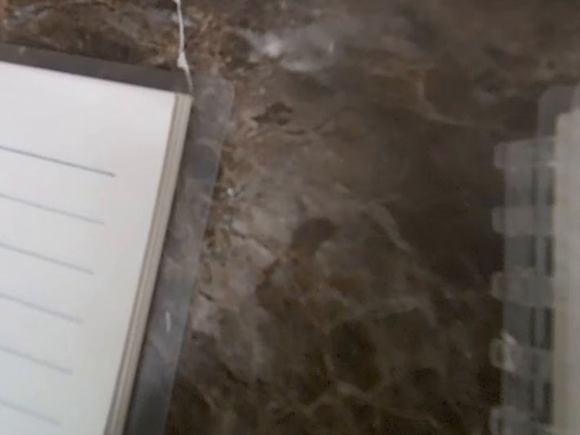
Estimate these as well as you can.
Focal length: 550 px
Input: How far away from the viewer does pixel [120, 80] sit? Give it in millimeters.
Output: Somewhere near 107 mm.
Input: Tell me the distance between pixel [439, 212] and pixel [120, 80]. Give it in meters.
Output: It's about 0.06 m.
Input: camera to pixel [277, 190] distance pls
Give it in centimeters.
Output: Close to 11 cm.
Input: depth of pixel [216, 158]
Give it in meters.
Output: I'd say 0.11 m.
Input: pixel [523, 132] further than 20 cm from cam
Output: nope
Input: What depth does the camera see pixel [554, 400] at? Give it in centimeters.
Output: Its depth is about 10 cm.
